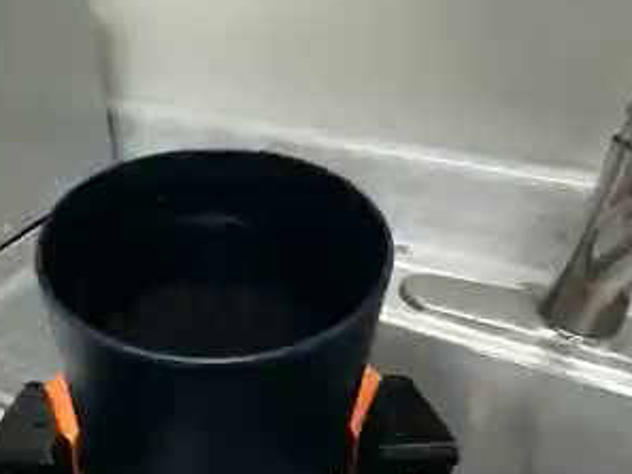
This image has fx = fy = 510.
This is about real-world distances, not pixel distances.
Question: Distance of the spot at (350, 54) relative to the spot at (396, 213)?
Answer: 15.9 cm

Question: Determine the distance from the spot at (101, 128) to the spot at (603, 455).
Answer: 54.2 cm

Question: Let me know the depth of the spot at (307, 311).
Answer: 15.5 cm

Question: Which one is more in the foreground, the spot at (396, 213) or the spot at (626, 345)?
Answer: The spot at (626, 345)

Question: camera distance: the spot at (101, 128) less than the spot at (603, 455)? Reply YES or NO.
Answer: NO

